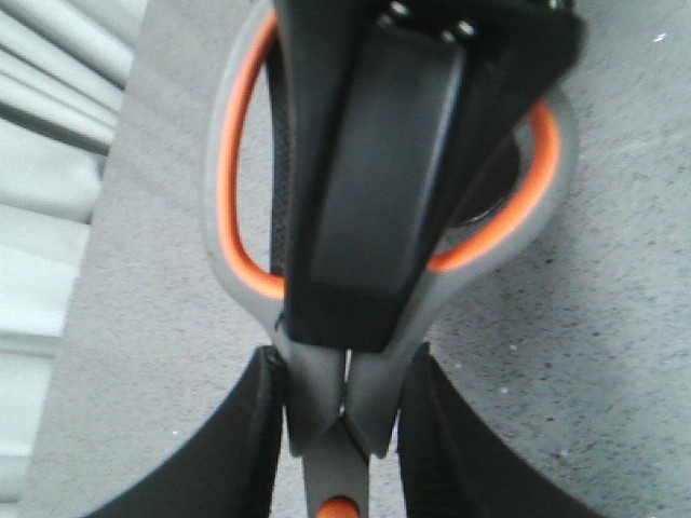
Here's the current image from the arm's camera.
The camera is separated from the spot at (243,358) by 405 mm.
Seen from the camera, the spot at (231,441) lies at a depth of 77 mm.
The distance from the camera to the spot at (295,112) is 83 mm.
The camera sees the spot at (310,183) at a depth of 90 mm.
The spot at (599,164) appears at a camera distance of 311 mm.
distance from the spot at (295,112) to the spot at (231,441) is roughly 50 mm
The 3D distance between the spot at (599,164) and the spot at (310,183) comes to 271 mm.
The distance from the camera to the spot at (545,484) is 69 mm.
